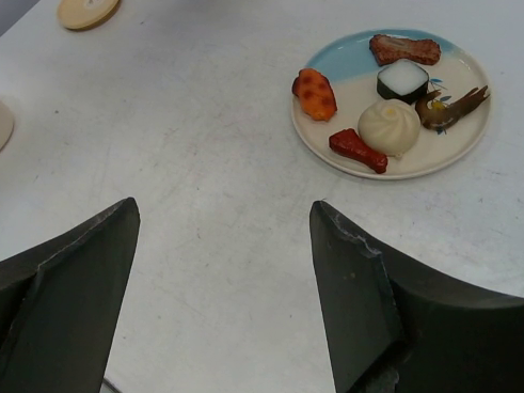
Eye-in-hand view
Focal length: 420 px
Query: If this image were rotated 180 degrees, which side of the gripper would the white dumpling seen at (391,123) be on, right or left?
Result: left
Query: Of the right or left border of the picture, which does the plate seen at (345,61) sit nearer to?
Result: right
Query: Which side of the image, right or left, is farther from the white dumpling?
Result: left
